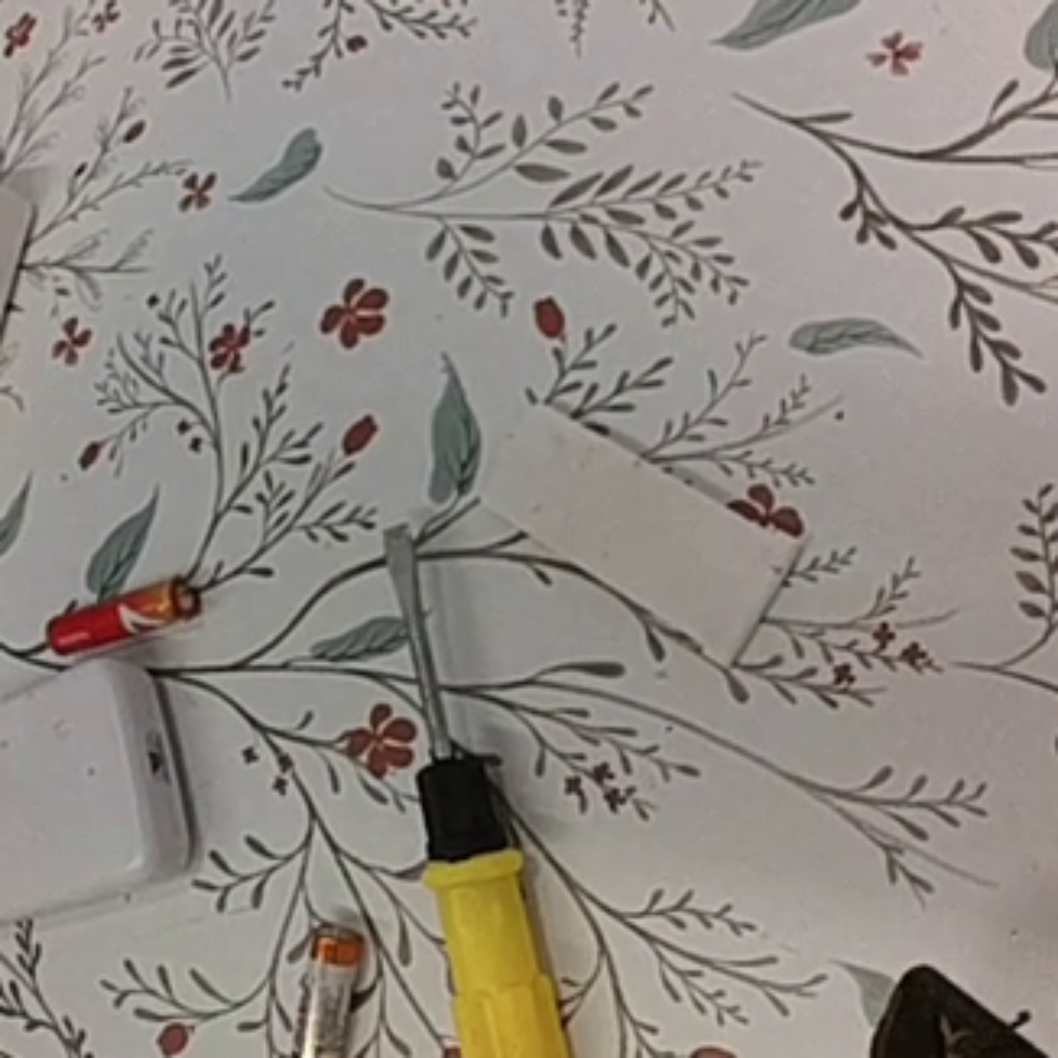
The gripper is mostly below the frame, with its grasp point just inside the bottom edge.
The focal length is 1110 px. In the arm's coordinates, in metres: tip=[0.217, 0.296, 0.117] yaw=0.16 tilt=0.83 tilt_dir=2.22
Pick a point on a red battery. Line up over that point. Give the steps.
Red battery: pixel (160, 605)
Going straight down, the gripper lands at: (714, 911)
Offset right in the image ≈ -0.119 m
Offset up in the image ≈ 0.067 m
Image right, in the arm's axes = (cos(yaw), sin(yaw)) = (cos(0.16), sin(0.16)) = (0.987, 0.159)
Image up, in the arm's axes = (-sin(yaw), cos(yaw)) = (-0.159, 0.987)
Move = offset right × image right + offset up × image up = -0.119 × (0.987, 0.159) + 0.067 × (-0.159, 0.987) = (-0.128, 0.047) m
Target = tip + move = (0.217, 0.296) + (-0.128, 0.047) = (0.089, 0.343) m
Distance to move = √((-0.128)² + 0.047²) = 0.136 m
Lined up to begin with (within 0.02 m)? 0.136 ≥ 0.02, so no
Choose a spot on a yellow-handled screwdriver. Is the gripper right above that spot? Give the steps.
Yellow-handled screwdriver: pixel (504, 1001)
Going straight down, the gripper lands at: (714, 911)
Offset right in the image ≈ -0.035 m
Offset up in the image ≈ -0.015 m
Image right, in the arm's axes = (cos(yaw), sin(yaw)) = (cos(0.16), sin(0.16)) = (0.987, 0.159)
Image up, in the arm's axes = (-sin(yaw), cos(yaw)) = (-0.159, 0.987)
Move = offset right × image right + offset up × image up = -0.035 × (0.987, 0.159) + (-0.015) × (-0.159, 0.987) = (-0.032, -0.020) m
Target = tip + move = (0.217, 0.296) + (-0.032, -0.020) = (0.185, 0.276) m
Distance to move = √((-0.032)² + (-0.020)²) = 0.038 m
Lined up (within 0.02 m)? 0.038 ≥ 0.02, so no
